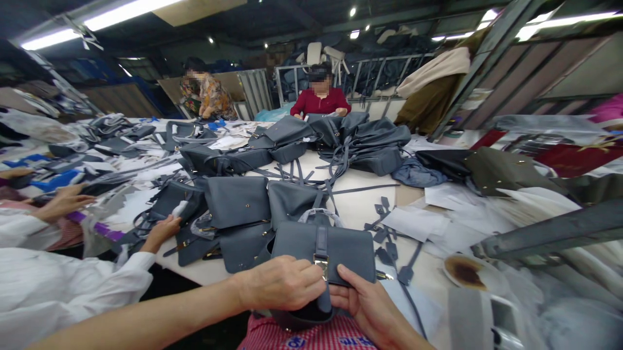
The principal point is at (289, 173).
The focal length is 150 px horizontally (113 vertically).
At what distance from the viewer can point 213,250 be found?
54.1 cm

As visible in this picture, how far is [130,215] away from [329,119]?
4.246 feet

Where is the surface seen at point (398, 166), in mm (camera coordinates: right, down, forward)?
(570, -49, 802)

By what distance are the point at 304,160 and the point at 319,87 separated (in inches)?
36.54

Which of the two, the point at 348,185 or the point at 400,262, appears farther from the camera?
the point at 348,185

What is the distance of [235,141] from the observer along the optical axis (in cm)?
128.5

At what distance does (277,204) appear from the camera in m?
0.53

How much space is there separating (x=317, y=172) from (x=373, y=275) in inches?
25.88

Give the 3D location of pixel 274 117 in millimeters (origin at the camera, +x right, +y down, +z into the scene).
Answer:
(-190, -974, 1982)

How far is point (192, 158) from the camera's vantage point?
0.76m

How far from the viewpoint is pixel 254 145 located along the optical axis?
1.02m

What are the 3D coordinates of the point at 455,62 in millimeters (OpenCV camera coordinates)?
(732, -653, 672)

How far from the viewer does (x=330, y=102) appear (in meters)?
1.41

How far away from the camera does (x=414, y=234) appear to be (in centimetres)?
52.2

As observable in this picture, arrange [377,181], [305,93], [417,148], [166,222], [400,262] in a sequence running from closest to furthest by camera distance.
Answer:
[400,262], [166,222], [377,181], [417,148], [305,93]

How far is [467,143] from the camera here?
1103 mm

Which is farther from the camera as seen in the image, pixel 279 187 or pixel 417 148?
pixel 417 148

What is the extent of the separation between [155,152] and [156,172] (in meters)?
0.49

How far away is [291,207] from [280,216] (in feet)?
0.25

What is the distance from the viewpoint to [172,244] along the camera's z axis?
608 mm

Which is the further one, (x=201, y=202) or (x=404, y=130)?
(x=404, y=130)

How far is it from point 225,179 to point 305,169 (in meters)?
0.47

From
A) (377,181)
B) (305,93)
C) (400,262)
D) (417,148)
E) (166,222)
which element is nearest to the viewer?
(400,262)
